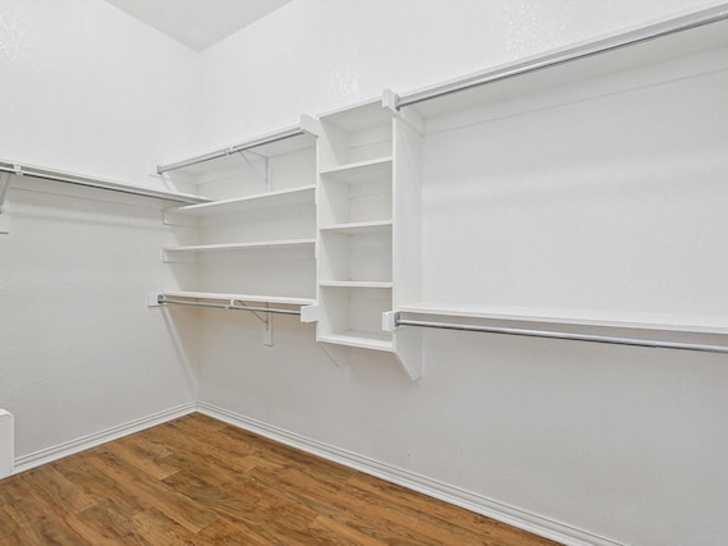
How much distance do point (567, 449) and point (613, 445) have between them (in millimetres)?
172

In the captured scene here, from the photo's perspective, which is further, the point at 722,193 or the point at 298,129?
the point at 298,129

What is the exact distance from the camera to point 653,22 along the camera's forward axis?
3.62 ft

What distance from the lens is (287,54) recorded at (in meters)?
2.46

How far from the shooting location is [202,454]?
228cm

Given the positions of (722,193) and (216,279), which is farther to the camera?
(216,279)

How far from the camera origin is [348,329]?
2.12 metres

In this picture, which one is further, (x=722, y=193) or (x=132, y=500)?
(x=132, y=500)

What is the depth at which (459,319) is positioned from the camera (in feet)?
5.64

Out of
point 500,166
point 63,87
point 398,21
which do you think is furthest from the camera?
point 63,87

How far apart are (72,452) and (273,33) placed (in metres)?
2.98

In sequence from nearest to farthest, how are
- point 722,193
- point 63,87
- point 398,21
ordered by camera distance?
point 722,193
point 398,21
point 63,87

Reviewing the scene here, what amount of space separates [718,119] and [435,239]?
113 centimetres

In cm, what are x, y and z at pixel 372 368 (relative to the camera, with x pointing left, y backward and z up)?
(-5, -204, -53)

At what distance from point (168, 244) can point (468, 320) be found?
2.33 metres

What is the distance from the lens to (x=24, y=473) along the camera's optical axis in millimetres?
2114

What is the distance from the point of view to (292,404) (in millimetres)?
2406

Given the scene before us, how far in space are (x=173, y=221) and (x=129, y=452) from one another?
159 cm

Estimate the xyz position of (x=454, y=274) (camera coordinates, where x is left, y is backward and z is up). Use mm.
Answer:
(-448, -1782, -7)

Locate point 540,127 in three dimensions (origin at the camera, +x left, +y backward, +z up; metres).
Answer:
(-0.77, -1.56, 0.63)

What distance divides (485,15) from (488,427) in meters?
1.92

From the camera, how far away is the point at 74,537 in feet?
5.33

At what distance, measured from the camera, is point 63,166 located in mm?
2340
